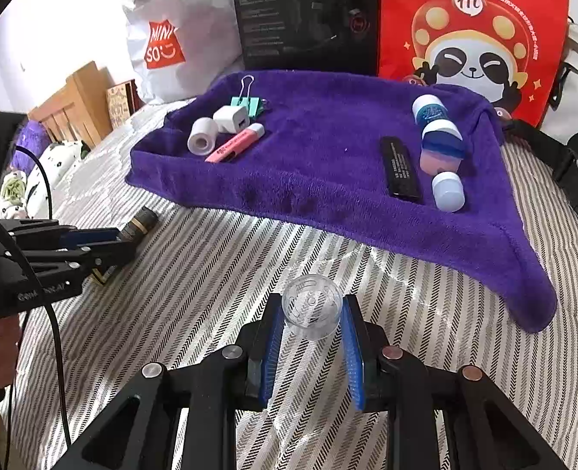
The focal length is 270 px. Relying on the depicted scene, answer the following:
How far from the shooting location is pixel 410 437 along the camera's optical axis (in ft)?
0.141

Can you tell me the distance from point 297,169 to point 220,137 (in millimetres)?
108

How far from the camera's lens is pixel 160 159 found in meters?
0.205

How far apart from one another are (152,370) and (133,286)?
13.0 cm

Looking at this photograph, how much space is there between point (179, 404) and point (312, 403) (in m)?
0.073

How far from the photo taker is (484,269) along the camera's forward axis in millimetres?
128

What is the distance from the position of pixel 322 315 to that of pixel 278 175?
9.0 centimetres

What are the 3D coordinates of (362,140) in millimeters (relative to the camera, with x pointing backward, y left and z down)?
(-234, -69, -90)

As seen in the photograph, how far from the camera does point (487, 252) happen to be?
120 mm

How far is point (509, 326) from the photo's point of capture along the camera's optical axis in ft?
0.371

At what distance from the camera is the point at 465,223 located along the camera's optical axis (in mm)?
122

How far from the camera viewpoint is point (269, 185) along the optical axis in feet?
0.548

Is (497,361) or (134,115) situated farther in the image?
(134,115)

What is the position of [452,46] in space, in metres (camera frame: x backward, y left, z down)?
(-0.199, -0.177, -0.214)

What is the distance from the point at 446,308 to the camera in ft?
0.428

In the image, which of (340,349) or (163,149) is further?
(163,149)

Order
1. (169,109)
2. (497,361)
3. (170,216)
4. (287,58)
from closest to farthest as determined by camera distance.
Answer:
(497,361), (170,216), (287,58), (169,109)

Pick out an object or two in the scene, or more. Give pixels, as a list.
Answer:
- clear plastic cap (312,305)
- wooden headboard (74,105)
